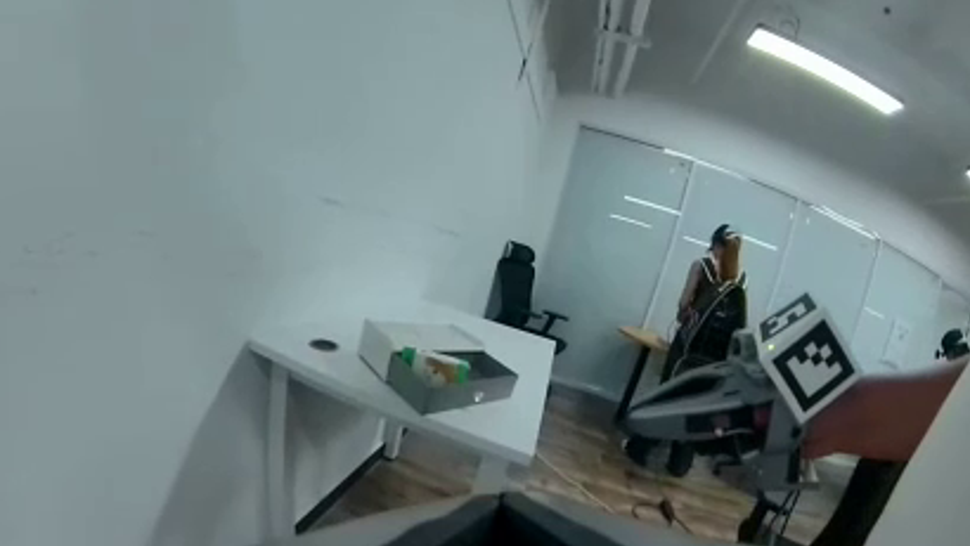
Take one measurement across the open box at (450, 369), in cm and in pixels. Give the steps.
Real size ≈ 29.8 cm
Edge pixels: (364, 363), (515, 374)
Size in the image = √((515 - 364)² + (374 - 363)²) = 151 px
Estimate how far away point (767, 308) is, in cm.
270.5
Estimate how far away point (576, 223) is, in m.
2.97
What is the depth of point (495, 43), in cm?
126.5
